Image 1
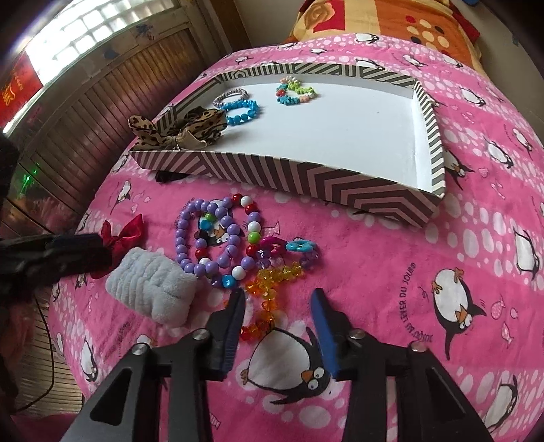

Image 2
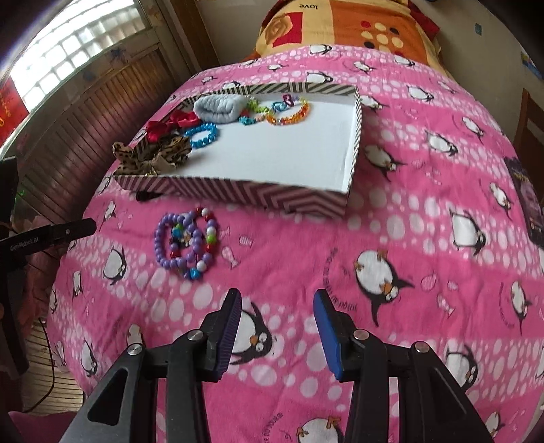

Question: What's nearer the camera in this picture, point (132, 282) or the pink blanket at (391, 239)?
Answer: The pink blanket at (391, 239).

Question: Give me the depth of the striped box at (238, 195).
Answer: Around 187 mm.

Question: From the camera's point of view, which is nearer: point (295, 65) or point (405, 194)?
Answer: Point (405, 194).

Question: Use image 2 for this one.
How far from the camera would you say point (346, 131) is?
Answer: Around 232 mm.

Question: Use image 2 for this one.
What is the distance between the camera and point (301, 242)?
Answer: Around 177 mm.

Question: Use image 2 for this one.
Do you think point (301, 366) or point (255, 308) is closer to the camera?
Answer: Point (301, 366).

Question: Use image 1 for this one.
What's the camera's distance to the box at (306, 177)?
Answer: Around 130 mm.

